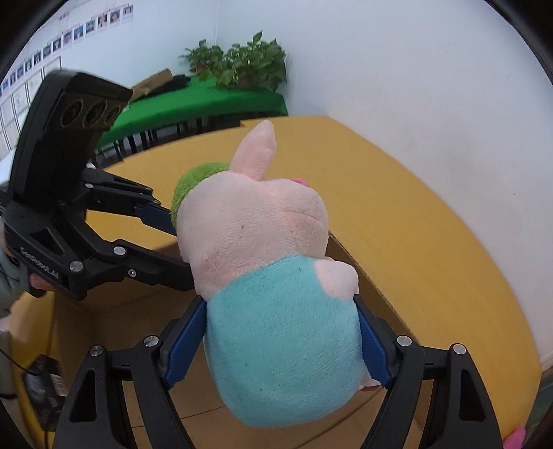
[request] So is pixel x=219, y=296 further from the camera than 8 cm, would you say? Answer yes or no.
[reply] yes
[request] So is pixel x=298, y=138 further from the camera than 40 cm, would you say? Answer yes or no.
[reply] yes
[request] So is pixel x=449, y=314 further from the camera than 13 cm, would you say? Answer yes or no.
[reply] yes
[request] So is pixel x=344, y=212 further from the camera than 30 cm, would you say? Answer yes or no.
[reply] yes
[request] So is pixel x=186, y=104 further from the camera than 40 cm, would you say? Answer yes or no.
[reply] yes
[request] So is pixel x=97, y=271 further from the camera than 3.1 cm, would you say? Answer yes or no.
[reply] yes
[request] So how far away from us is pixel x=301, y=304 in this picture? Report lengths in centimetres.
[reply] 8.7 cm.
